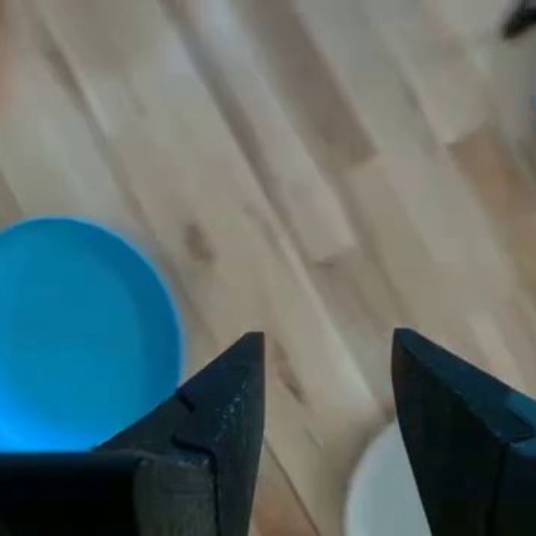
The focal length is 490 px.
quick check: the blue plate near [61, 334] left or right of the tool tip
Left
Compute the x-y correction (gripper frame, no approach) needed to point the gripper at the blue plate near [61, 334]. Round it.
19 centimeters left and 13 centimeters down
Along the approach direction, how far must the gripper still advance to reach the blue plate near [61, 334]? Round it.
~25 centimeters
